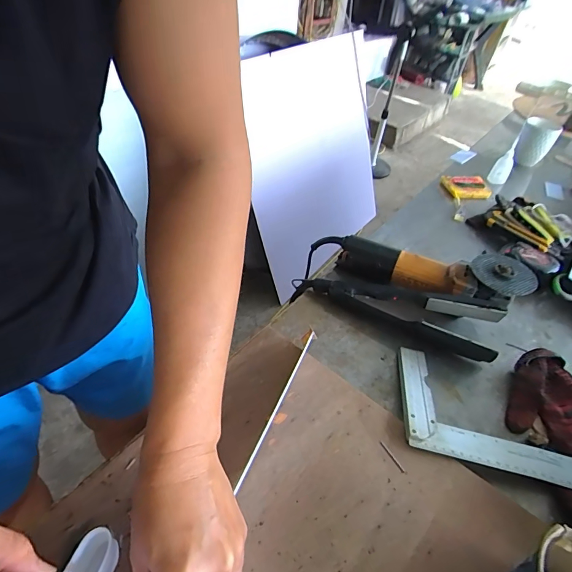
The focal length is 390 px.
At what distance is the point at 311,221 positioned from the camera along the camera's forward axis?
164.5 cm

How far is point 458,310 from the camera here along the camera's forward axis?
0.547 meters

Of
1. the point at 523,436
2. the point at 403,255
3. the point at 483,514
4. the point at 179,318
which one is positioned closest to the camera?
the point at 179,318

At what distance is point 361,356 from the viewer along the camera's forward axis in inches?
21.09

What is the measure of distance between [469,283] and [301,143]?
52.00 inches

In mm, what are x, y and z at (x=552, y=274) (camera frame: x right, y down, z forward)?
(447, -19, 653)

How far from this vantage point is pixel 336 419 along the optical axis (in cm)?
44.6

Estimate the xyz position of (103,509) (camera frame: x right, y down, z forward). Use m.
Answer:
(-0.169, 0.207, 0.360)

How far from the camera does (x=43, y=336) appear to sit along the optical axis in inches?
17.63

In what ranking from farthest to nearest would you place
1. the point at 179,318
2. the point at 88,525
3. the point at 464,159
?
1. the point at 464,159
2. the point at 88,525
3. the point at 179,318

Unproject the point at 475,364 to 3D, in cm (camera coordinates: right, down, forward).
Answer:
(26.6, 11.0, 54.3)

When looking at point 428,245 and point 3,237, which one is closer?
point 3,237

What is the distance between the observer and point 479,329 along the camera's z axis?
1.965 ft

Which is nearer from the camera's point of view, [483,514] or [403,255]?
[483,514]

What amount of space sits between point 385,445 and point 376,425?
0.025m

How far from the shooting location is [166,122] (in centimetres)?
28.3

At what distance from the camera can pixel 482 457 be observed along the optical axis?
0.424 m

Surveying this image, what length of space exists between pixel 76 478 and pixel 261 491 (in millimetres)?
965

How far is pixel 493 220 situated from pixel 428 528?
1.931ft

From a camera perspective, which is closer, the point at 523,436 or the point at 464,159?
the point at 523,436

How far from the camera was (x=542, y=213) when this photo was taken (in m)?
0.739

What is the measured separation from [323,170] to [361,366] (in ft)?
4.308

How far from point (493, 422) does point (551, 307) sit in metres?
0.288
